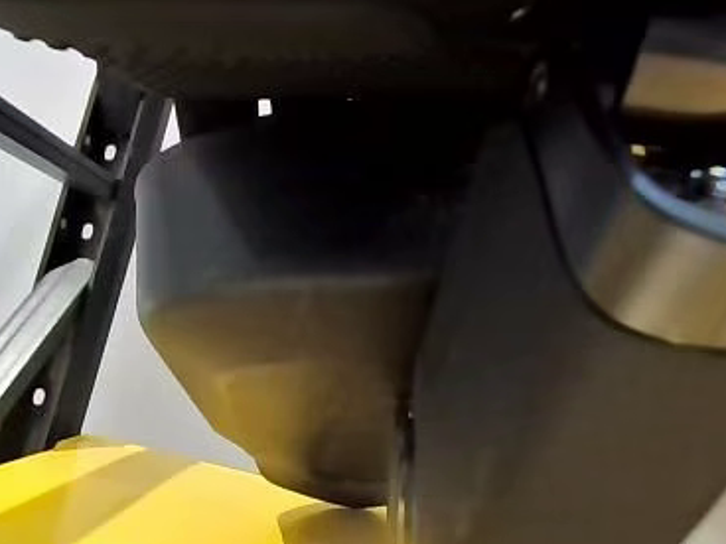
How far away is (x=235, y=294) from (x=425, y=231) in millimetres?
28

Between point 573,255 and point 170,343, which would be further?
point 170,343

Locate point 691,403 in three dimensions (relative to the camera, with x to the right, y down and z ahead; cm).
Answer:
(3.4, 1.3, 6.4)

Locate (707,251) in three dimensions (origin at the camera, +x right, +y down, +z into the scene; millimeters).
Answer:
(30, -2, 53)

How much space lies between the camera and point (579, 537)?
81 millimetres

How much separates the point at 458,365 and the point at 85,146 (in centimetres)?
52.5

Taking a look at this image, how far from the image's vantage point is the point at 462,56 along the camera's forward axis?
0.197 feet

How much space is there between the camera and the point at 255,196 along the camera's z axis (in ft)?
0.28

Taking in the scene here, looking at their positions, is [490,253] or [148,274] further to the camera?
[148,274]

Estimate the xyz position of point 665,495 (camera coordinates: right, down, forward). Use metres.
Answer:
(0.036, 0.026, 0.074)

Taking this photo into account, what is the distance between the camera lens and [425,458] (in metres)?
0.09

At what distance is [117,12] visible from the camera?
56mm

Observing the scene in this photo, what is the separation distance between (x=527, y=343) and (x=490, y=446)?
17mm

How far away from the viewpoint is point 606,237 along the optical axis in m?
0.06

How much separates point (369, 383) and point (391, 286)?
0.02m

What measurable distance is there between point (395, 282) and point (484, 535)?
1.44 inches

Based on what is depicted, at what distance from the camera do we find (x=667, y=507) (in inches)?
2.98

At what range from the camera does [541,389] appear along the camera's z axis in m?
0.07

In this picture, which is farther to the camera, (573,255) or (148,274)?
(148,274)

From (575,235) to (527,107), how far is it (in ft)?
0.05

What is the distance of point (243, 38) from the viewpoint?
0.06m
